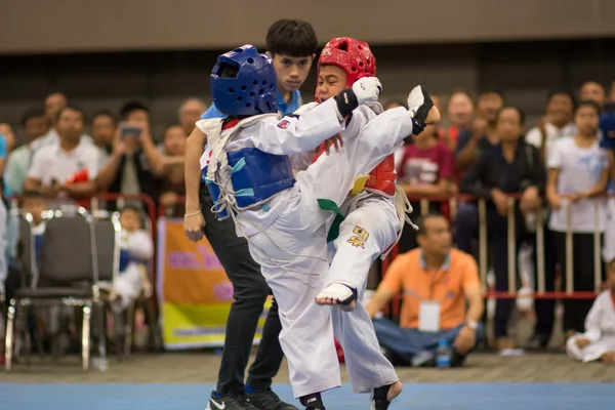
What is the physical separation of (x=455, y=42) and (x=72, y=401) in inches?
490

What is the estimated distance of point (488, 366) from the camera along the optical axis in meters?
11.0

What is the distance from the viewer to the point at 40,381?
10171mm

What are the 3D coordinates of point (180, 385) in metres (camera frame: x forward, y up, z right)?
(9.42, -1.00, -0.70)

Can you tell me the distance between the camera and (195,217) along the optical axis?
24.6 ft

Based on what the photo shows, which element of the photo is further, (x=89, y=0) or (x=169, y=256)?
(x=89, y=0)

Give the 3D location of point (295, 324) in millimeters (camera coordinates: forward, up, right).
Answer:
(6452, -453, -45)

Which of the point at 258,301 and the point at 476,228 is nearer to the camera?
the point at 258,301

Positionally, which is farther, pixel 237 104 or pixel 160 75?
pixel 160 75

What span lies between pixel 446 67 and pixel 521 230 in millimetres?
7855

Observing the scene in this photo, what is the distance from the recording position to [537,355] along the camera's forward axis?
1197cm

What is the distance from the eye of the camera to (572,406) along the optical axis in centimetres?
762

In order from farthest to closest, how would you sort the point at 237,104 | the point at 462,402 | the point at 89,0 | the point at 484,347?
1. the point at 89,0
2. the point at 484,347
3. the point at 462,402
4. the point at 237,104

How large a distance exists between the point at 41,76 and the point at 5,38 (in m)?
1.46

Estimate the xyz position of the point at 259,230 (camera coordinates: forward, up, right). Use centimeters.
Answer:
(662, -10, -19)

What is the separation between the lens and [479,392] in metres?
8.66

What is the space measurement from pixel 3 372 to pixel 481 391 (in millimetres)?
3712

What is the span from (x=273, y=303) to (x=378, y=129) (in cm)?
127

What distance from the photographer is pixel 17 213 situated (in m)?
12.4

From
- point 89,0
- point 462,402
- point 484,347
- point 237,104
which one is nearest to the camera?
point 237,104

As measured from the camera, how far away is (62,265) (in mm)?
11849

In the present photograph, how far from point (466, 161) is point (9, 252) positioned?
11.8 feet

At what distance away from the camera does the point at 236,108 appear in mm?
6593
